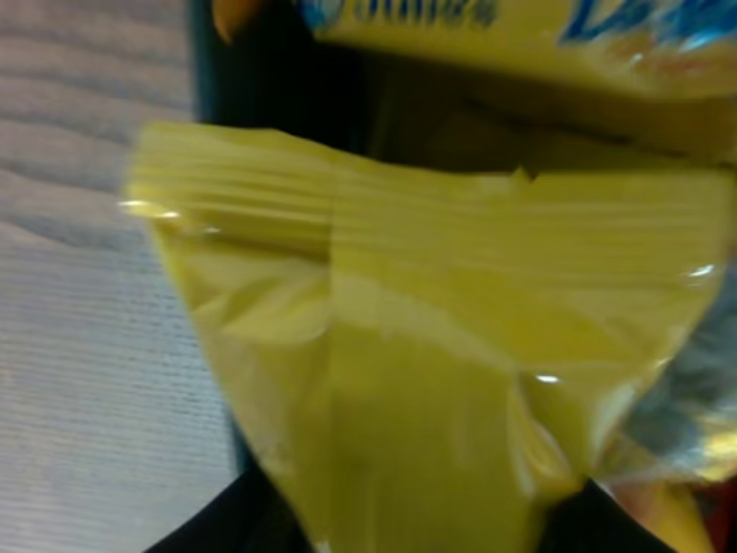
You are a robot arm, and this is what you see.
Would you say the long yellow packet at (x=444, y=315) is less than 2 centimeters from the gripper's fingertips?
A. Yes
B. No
B
